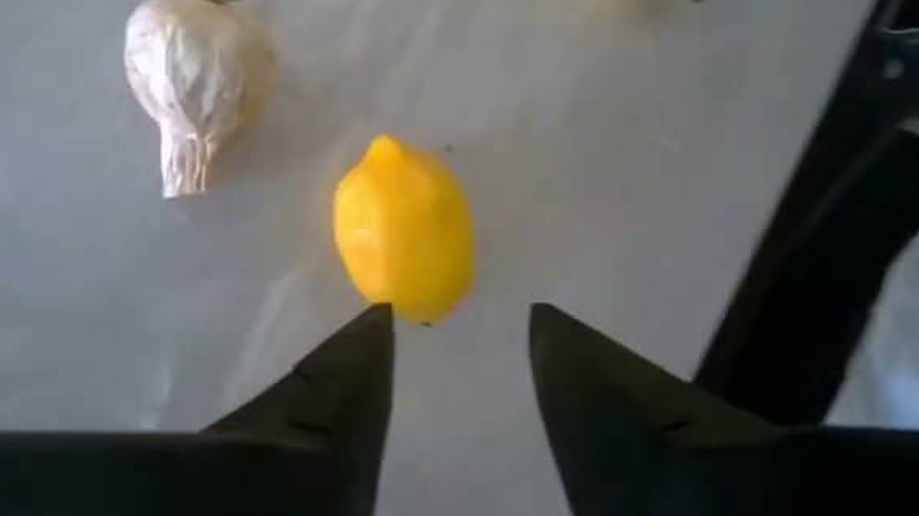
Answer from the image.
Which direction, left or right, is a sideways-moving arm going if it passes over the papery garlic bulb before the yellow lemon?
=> right
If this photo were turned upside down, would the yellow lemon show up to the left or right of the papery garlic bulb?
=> left
